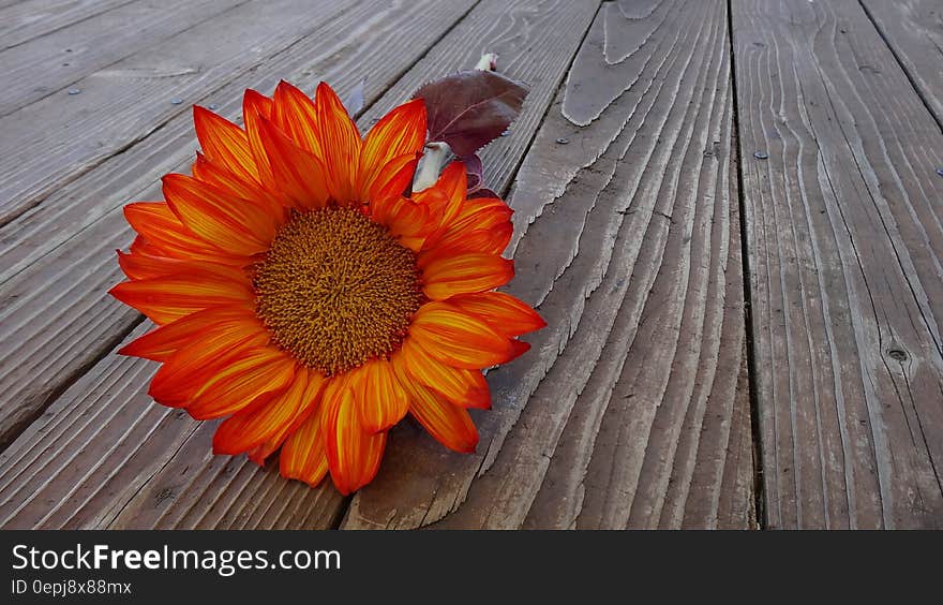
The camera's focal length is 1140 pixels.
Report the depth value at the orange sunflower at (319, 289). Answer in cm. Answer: The orange sunflower at (319, 289) sits about 51.5 centimetres away.
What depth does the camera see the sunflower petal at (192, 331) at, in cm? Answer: The depth is 49.9 centimetres.
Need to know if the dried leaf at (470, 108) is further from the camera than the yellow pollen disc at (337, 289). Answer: yes
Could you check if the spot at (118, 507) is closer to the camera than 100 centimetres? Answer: yes
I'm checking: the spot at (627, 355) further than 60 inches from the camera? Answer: no
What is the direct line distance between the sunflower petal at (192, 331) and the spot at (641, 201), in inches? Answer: 14.7 inches
